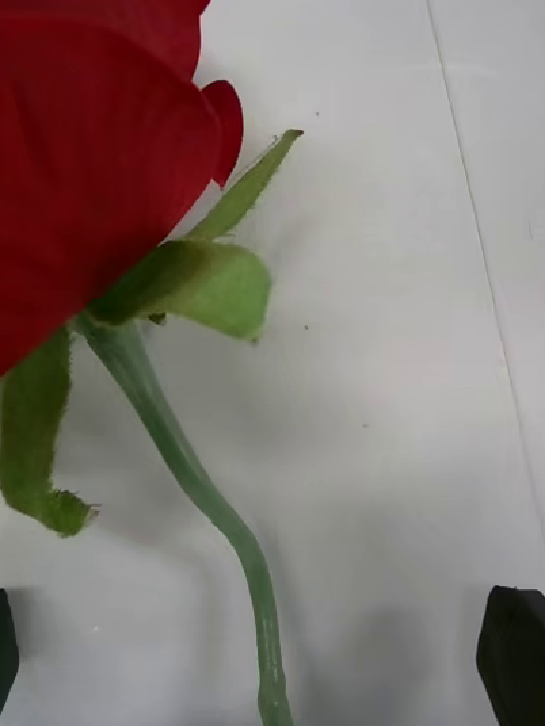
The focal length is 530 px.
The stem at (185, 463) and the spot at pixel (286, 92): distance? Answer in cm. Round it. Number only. 8
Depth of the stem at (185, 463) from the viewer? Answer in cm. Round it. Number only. 11
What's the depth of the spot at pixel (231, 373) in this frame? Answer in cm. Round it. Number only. 11
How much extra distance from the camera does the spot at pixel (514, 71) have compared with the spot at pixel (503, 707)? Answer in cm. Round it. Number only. 3
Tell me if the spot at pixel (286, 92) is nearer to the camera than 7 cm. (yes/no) no
